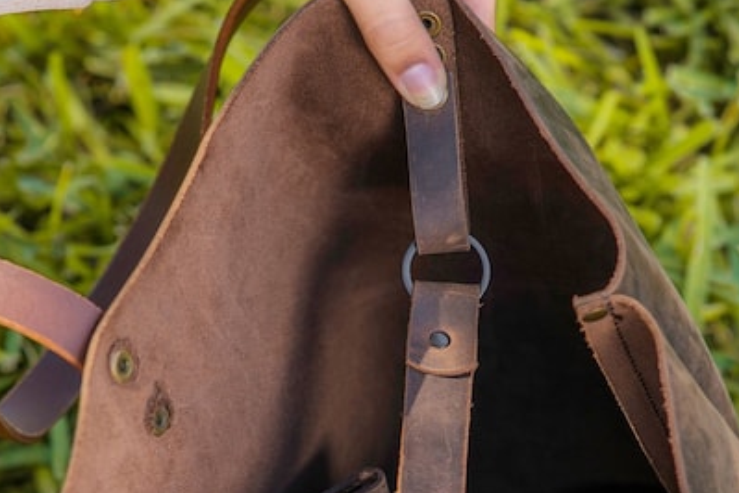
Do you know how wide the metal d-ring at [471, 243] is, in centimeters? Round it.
3 centimeters
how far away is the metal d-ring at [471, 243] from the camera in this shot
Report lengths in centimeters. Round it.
71 centimeters
